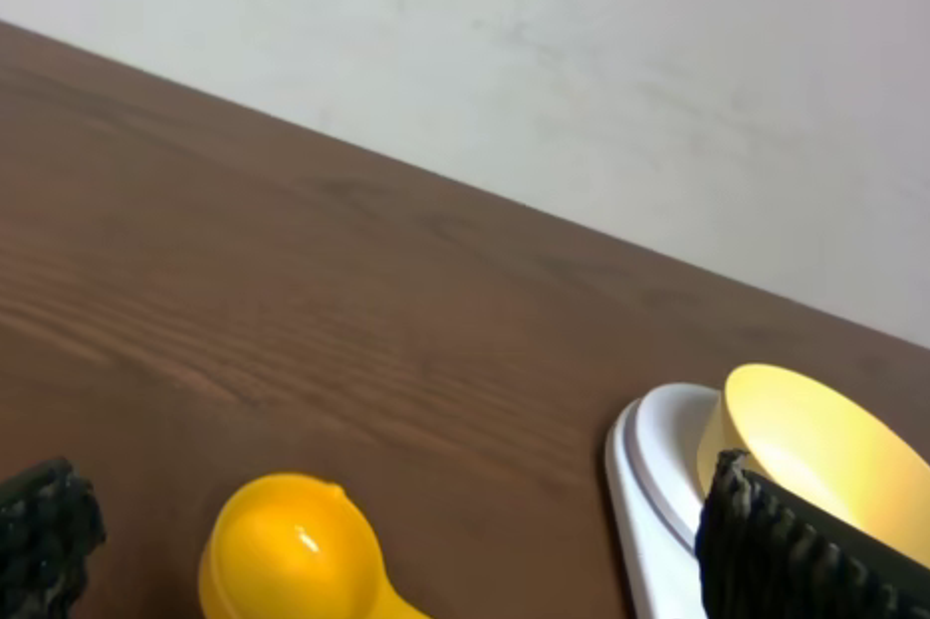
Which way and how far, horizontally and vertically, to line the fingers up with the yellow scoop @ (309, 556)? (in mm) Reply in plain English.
Roughly 35 mm to the left and 130 mm down.

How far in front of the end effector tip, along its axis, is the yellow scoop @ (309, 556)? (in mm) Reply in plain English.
102 mm ahead.

